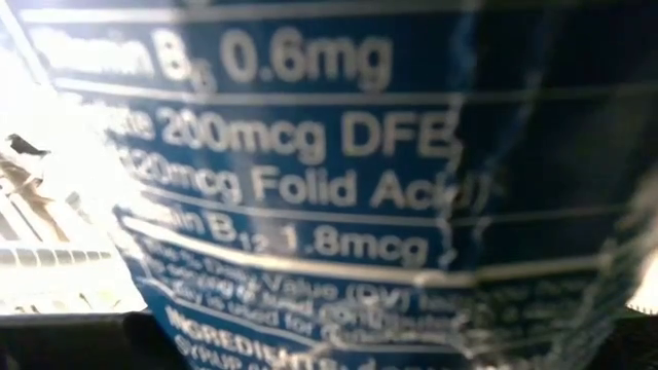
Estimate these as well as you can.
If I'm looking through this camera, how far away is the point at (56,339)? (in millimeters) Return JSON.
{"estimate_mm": 36}

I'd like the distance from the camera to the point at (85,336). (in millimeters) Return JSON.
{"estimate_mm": 36}

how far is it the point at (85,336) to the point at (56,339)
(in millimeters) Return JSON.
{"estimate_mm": 3}

